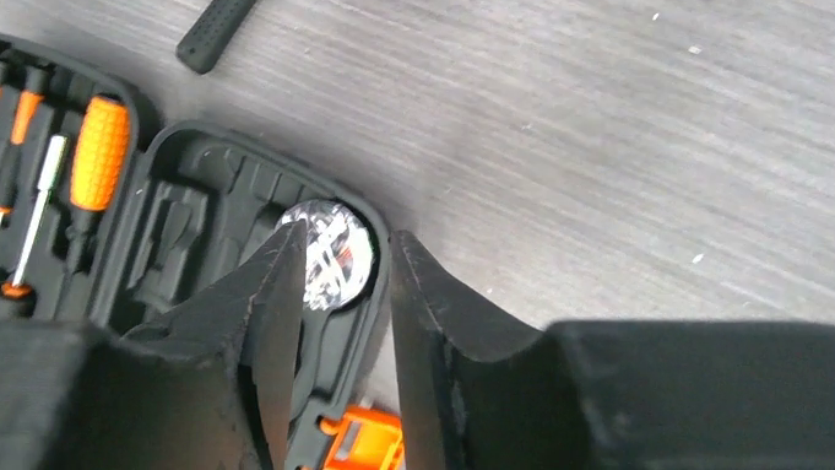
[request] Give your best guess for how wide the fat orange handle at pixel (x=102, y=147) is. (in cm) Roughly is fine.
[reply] 3 cm
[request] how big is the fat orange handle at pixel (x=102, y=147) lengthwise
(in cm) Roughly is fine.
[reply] 6 cm
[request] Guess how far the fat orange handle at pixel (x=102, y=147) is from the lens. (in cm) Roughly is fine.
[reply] 29 cm
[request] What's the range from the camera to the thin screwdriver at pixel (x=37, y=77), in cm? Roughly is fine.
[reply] 31 cm
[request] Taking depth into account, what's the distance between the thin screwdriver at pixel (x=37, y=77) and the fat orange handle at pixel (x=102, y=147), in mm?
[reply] 68 mm
